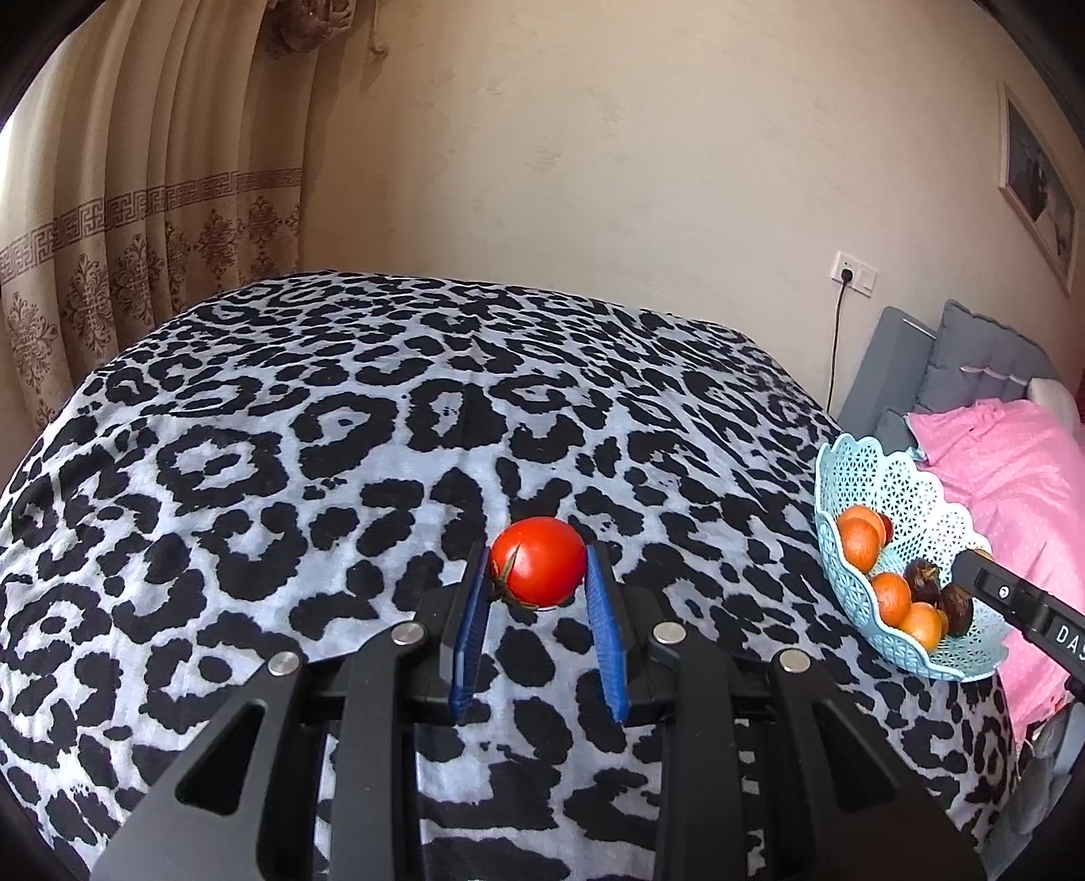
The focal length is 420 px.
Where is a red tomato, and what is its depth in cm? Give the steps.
Location: (540, 558)
Edge pixels: (501, 533), (576, 586)
Size in the image = √((576 - 501)² + (586 - 533)²) = 92 px
Actual size ≈ 2.6 cm
Distance = focal length × actual size / size in the image = 420 × 2.6 / 92 = 11.9 cm
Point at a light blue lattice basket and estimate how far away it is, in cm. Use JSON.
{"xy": [845, 475], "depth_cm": 26.0}
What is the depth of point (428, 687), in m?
0.07
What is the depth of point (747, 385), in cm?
40.9
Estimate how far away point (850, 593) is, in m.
0.16
